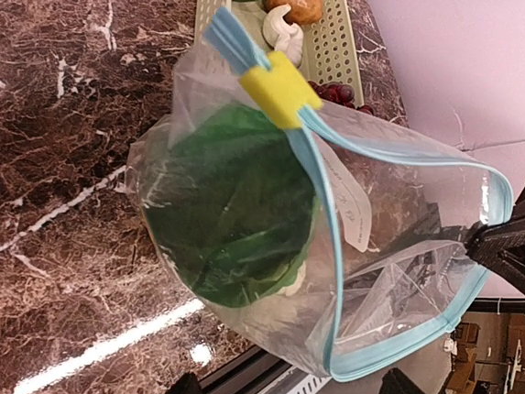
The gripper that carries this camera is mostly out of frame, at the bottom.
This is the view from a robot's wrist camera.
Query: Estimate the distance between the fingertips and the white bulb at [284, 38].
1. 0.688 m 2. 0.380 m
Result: 2.
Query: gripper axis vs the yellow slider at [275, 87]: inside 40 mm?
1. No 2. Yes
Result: 1.
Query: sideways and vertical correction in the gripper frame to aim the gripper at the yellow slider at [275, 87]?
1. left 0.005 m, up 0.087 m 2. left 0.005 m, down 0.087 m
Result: 1.
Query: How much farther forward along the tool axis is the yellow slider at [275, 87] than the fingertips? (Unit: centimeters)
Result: 2.2 cm
